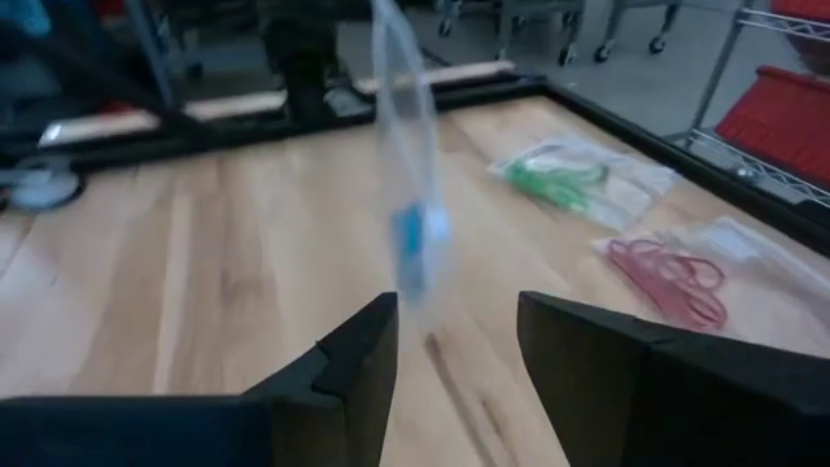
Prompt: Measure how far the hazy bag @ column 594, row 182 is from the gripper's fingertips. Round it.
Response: The gap between the jaw tips and the hazy bag @ column 594, row 182 is about 41 cm.

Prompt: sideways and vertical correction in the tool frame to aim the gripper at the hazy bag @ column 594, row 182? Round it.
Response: Aligning the claw with the hazy bag @ column 594, row 182 in gripper coordinates takes 19 cm to the right and 5 cm down.

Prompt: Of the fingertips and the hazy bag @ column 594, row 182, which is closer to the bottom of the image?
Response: The fingertips are closer to the bottom edge than the hazy bag @ column 594, row 182.

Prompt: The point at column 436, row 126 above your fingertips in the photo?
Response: Yes.

